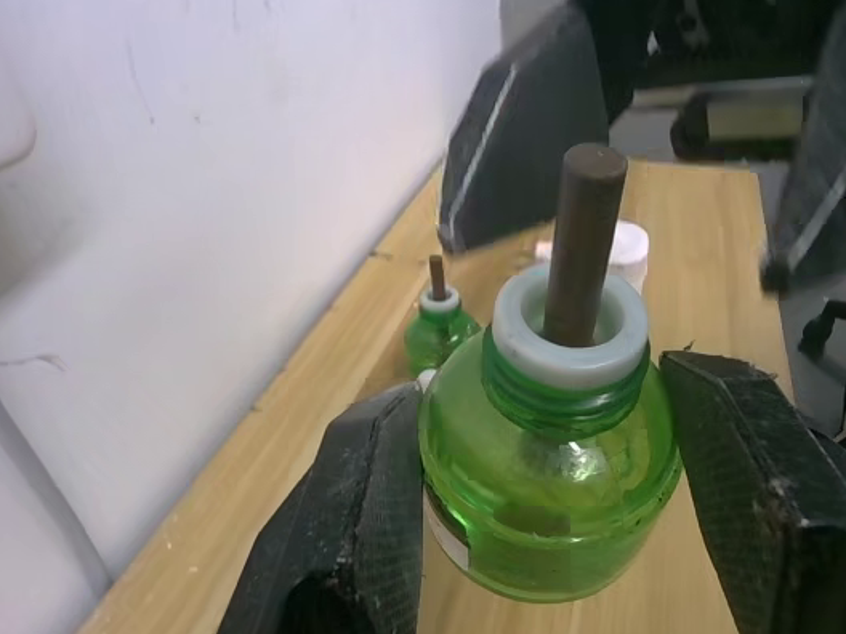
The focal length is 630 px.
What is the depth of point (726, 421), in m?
0.076
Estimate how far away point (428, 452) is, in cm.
9.5
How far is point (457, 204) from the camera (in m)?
0.085
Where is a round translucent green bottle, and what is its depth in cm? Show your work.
Location: (551, 463)
Opposite edges: (424, 458), (671, 410)
Apparent size = √((671 − 424)² + (458 − 410)²) = 252 px
Actual size ≈ 3.8 cm
Distance from the camera = focal length × actual size ÷ apparent size = 630 × 3.8 ÷ 252 = 9.5 cm
